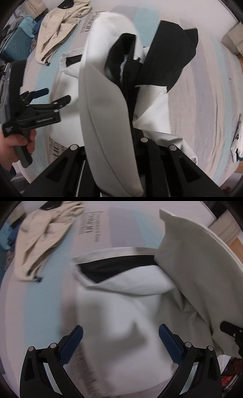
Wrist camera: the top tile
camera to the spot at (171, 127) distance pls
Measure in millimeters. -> 246 mm
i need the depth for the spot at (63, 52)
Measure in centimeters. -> 33.3 cm
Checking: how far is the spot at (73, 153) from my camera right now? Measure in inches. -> 2.1 in
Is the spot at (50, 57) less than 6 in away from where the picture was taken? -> no
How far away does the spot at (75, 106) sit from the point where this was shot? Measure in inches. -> 10.4 in
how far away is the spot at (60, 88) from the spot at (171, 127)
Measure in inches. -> 16.0 in
